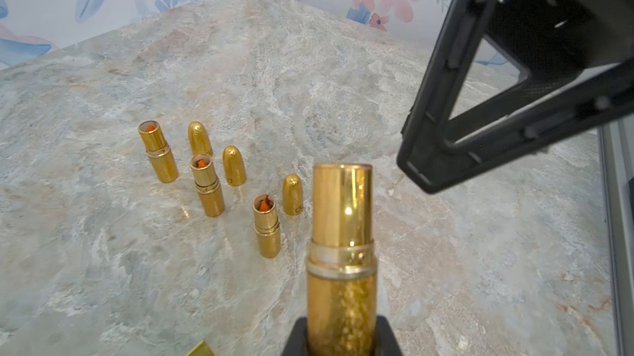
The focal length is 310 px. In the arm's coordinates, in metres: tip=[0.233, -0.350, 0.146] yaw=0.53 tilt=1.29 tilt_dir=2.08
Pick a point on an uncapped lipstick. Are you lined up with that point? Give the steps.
Uncapped lipstick: at (342, 302)
Going straight down, the gripper lands at: (342, 327)
Error right in the image: about -0.003 m
Error up in the image: about -0.004 m
Image right, in the arm's axes = (cos(yaw), sin(yaw)) = (cos(0.53), sin(0.53)) = (0.863, 0.506)
Image up, in the arm's axes = (-sin(yaw), cos(yaw)) = (-0.506, 0.863)
Move = error right * image right + error up * image up = -0.003 * (0.863, 0.506) + (-0.004) * (-0.506, 0.863) = (-0.001, -0.005) m
New position = tip + move = (0.233, -0.350) + (-0.001, -0.005) = (0.232, -0.355) m
Length of the move = sqrt((-0.001)^2 + (-0.005)^2) = 0.005 m
Lined up (within 0.02 m)? 0.005 < 0.02, so yes
